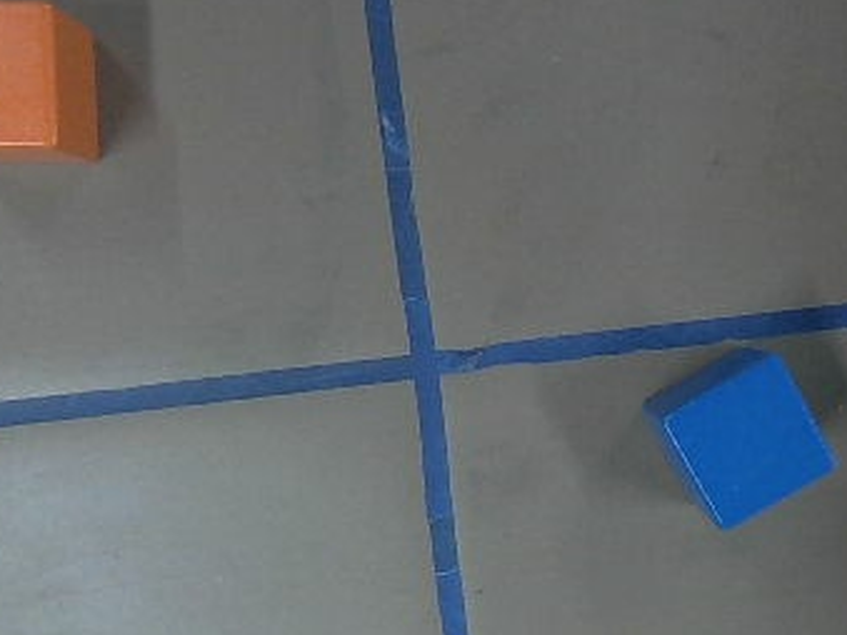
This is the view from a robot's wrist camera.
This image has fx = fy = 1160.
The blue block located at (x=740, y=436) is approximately 5.1 cm in width.
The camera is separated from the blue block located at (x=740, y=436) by 42.1 cm.
